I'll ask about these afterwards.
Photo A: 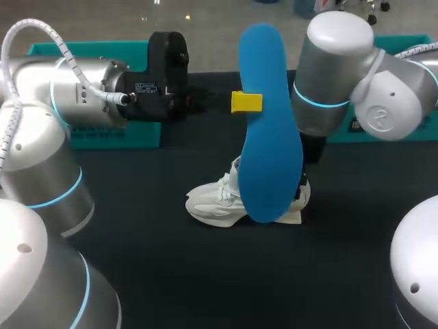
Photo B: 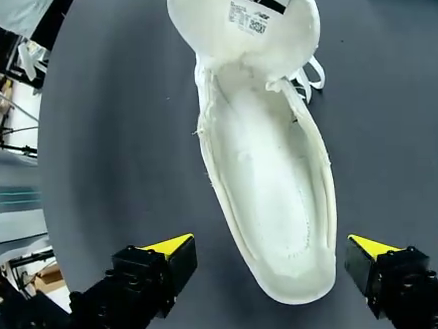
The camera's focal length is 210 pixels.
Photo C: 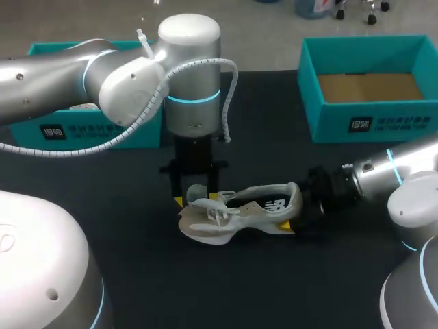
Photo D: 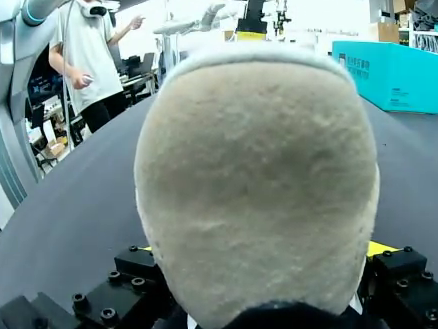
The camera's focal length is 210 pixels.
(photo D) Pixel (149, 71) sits 2105 mm from the camera.
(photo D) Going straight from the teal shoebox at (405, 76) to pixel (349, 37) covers 4112 mm.
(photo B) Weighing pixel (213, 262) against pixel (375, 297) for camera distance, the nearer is pixel (375, 297).
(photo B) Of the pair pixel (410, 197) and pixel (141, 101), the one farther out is pixel (141, 101).
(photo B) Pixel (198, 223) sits 226 mm from the camera.
